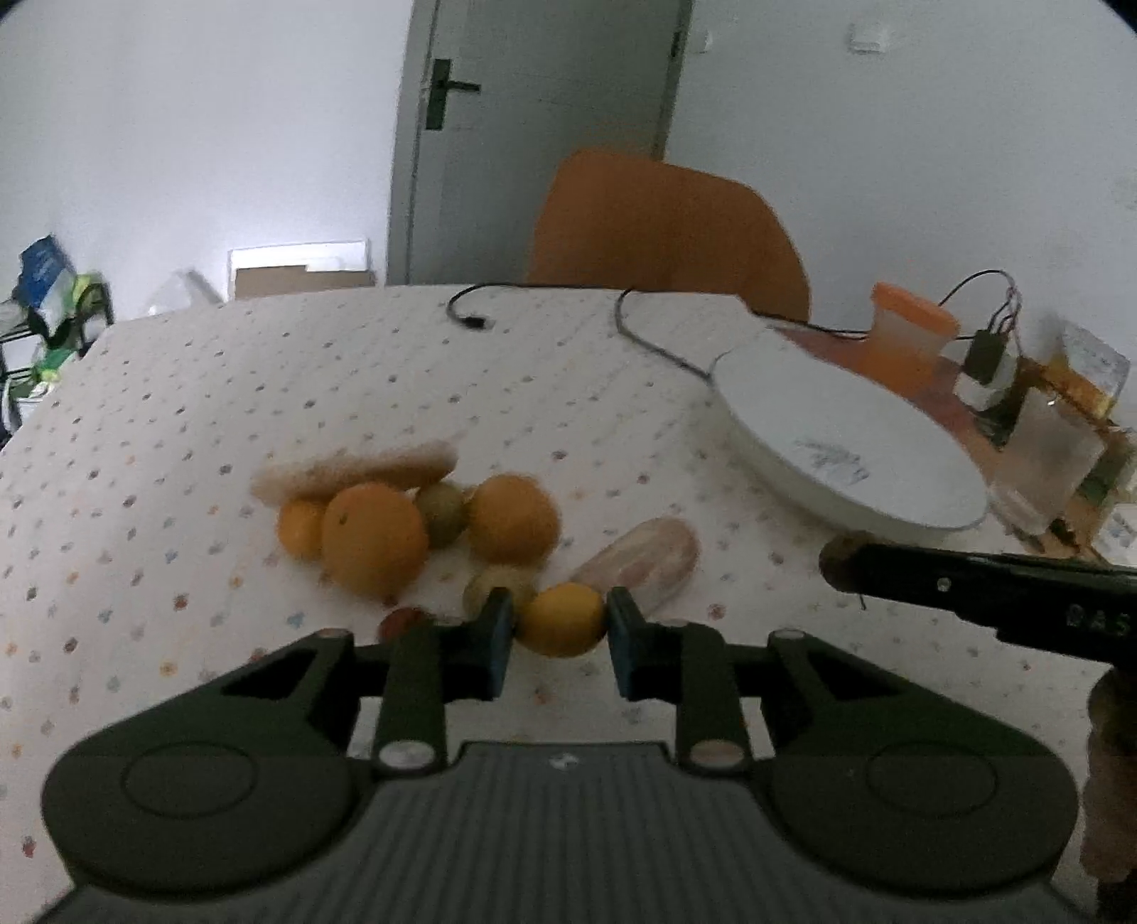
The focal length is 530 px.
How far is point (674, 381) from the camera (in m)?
0.378
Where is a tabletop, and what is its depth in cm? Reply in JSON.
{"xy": [213, 399], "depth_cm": 27.6}
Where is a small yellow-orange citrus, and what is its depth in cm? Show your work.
Position in the image: (562, 618)
Opposite edges: (560, 583), (560, 658)
Span in the image = 658 - 583 = 75 px
Real span ≈ 2.1 cm
Distance = focal length × real span / span in the image = 530 × 2.1 / 75 = 14.8 cm
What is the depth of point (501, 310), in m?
0.446
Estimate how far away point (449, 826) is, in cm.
4.6
